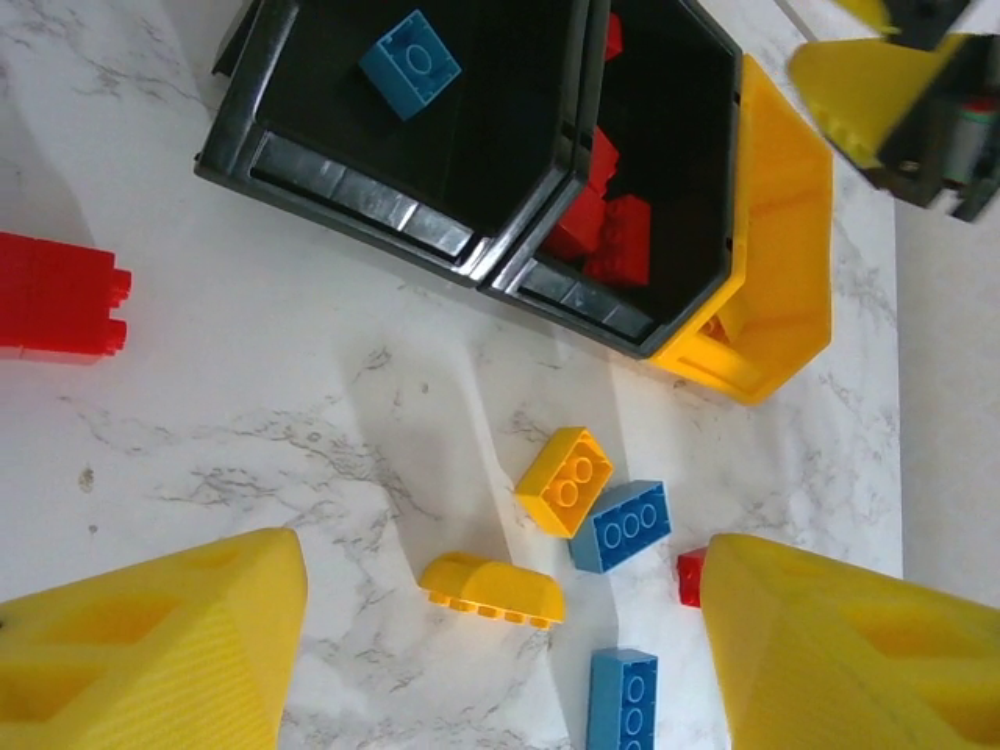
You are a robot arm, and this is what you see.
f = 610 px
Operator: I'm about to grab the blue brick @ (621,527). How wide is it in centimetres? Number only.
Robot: 3.7
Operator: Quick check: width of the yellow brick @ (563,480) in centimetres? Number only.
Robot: 3.8
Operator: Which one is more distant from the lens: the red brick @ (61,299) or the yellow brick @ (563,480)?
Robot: yellow brick
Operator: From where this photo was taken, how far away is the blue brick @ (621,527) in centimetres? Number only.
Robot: 33.0
